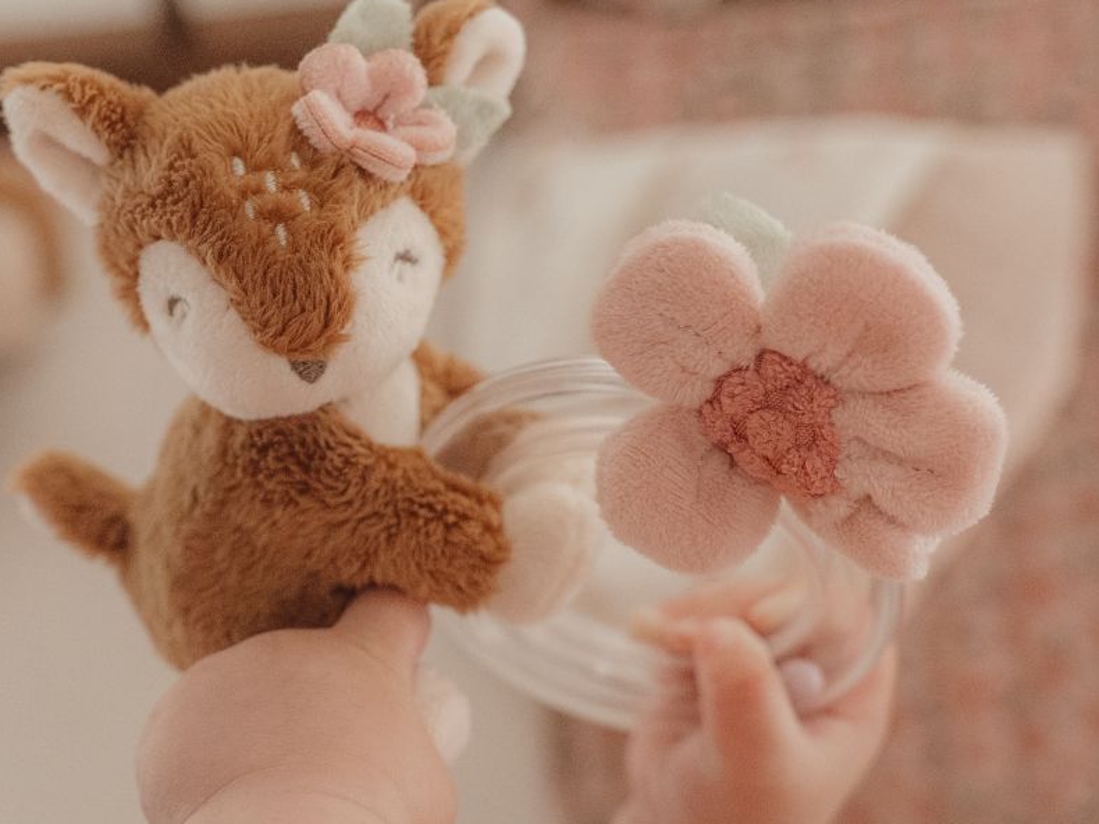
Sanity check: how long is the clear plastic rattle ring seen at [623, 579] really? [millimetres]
95 millimeters, roughly.
